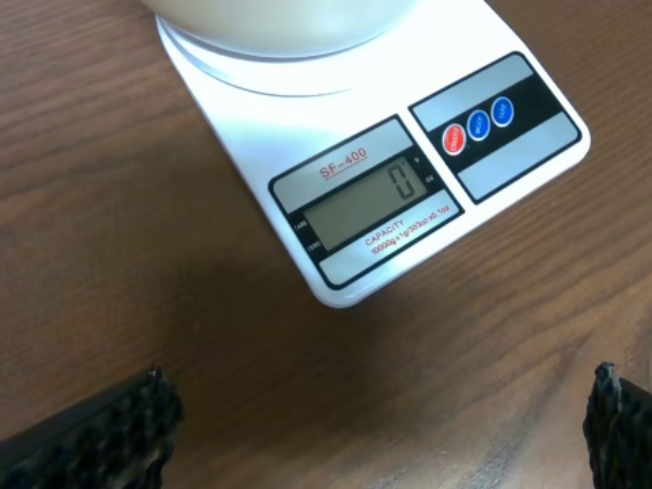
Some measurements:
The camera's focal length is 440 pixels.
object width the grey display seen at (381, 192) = 2 centimeters
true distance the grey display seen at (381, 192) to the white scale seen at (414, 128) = 4 centimeters
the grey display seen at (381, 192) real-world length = 5 centimeters
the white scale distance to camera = 20 centimeters
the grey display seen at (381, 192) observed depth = 19 centimeters
